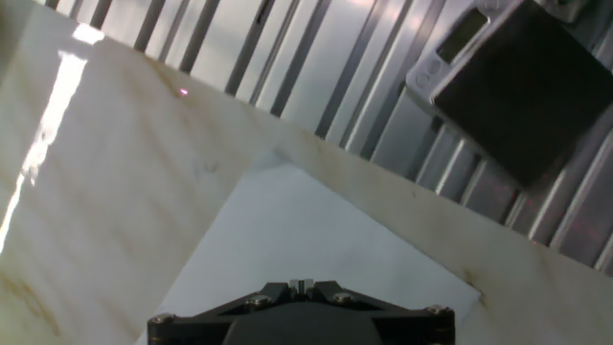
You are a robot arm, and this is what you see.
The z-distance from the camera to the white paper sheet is thirty-five centimetres.
